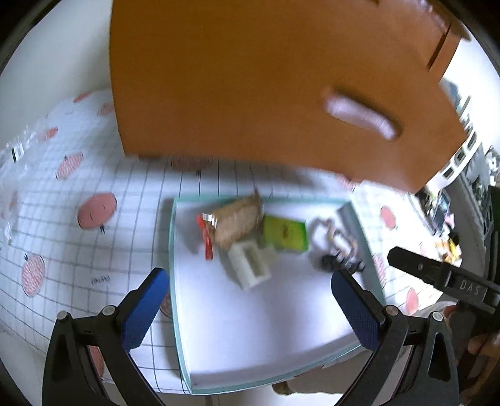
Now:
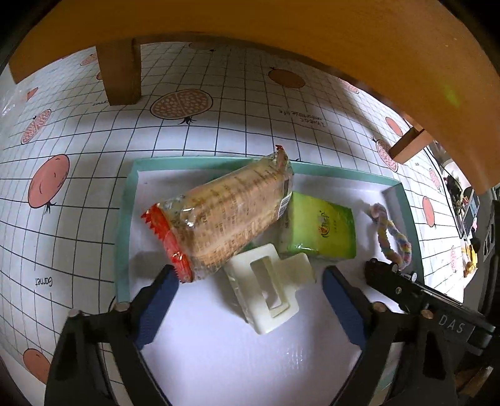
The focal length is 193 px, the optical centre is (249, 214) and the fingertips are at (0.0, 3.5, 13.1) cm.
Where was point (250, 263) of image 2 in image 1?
[242, 249]
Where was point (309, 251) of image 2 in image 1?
[276, 246]
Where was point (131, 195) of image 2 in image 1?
[173, 218]
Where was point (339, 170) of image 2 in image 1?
[299, 199]
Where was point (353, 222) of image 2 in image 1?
[305, 230]
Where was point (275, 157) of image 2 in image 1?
[253, 196]
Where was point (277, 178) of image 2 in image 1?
[254, 206]
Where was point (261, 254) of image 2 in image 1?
[248, 244]
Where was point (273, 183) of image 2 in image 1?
[252, 208]
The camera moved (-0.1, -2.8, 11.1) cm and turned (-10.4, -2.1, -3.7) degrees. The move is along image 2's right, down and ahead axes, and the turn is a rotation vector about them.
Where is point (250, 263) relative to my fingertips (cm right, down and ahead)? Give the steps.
Match in image 1: (242, 249)
Lens distortion: small
Without the rotation = (242, 249) rotated by (10.4, 2.1, 3.7) degrees = (248, 213)
Disparity in y = 213 - 263 = -50 px
Pixels from centre = 213 - 214 = -1 px
Depth = (focal length × move down - pixels from centre × move ahead) / disparity = (193 × (-2.8) - (-1) × 11.1) / (-50) = (-540.4 - (-11.1)) / (-50) = -529.3 / (-50) = 10.6 cm
Right of the camera = (x - centre x) × depth / focal length = (250 - 249) × 10.6 / 193 = 0.1 cm
Down from the camera = (y - centre y) × depth / focal length = (263 - 214) × 10.6 / 193 = 2.7 cm
Offset = (right, down, depth) - fingertips = (0.1, 2.7, 10.6) - (0.0, 3.5, 13.1) = (0.1, -0.8, -2.5) cm
Is that point where the fingertips would close? maybe
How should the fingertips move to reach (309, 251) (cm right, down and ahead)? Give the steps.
Match in image 1: (276, 246)
Lens distortion: small
Without the rotation = (276, 246) rotated by (10.4, 2.1, 3.7) degrees = (282, 213)
Disparity in y = 213 - 251 = -38 px
Pixels from centre = 213 - 214 = -1 px
Depth = (focal length × move down - pixels from centre × move ahead) / disparity = (193 × (-2.8) - (-1) × 11.1) / (-38) = (-540.4 - (-11.1)) / (-38) = -529.3 / (-38) = 13.9 cm
Right of the camera ≈ 4.5 cm
Down from the camera ≈ 2.9 cm
Offset = (right, down, depth) - fingertips = (4.5, 2.9, 13.9) - (0.0, 3.5, 13.1) = (4.5, -0.6, 0.8) cm
Is that point where the fingertips would close? maybe
